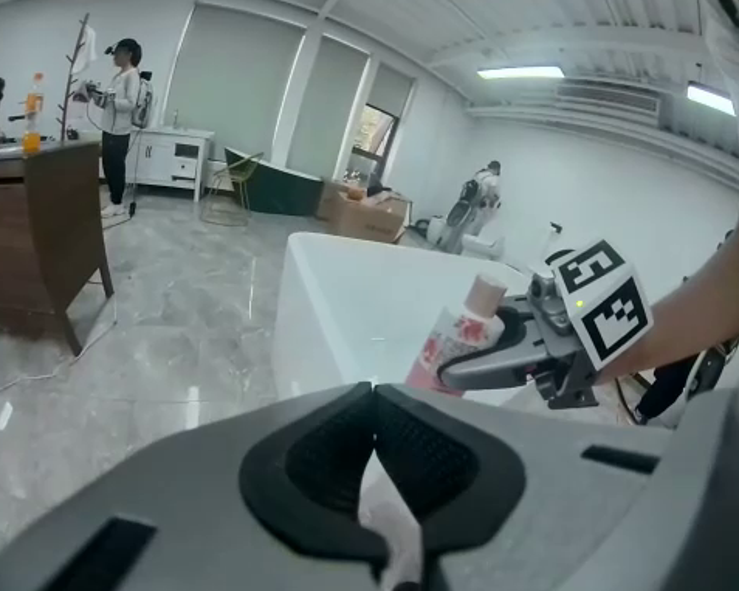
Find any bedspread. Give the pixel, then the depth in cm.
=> Not in view
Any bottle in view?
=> Yes
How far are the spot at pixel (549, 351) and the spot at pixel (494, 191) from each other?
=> Approx. 419.4 cm
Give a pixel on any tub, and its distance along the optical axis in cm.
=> (343, 290), 92.4 cm
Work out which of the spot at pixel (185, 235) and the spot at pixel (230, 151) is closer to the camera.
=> The spot at pixel (185, 235)
